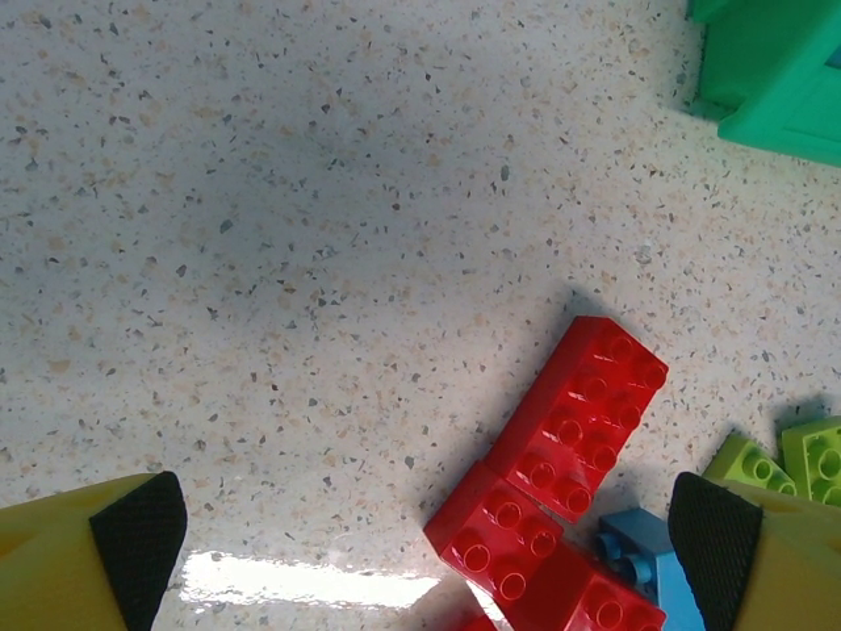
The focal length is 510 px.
How far am I from the lime green studded brick at (740, 460), measured at the fingertips?
Answer:
around 6.5 in
